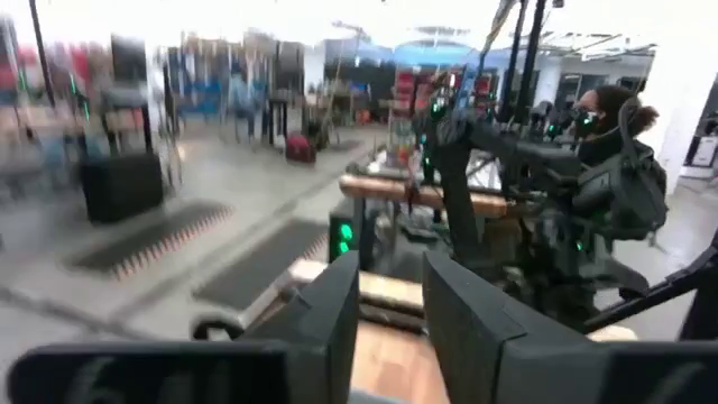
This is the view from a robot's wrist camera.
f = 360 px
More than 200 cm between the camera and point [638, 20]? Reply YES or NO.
YES
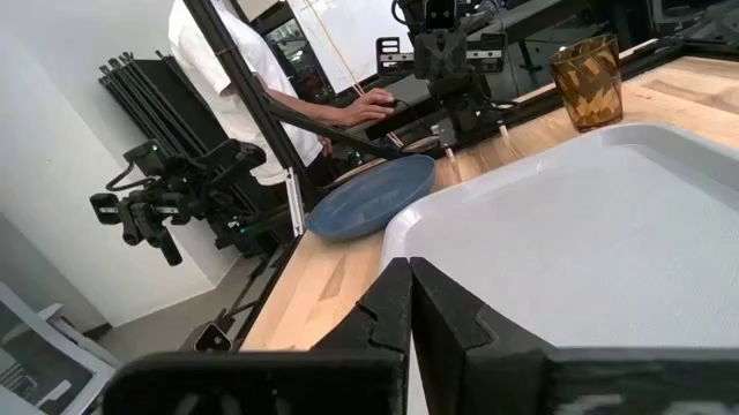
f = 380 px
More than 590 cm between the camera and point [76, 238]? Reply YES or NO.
NO
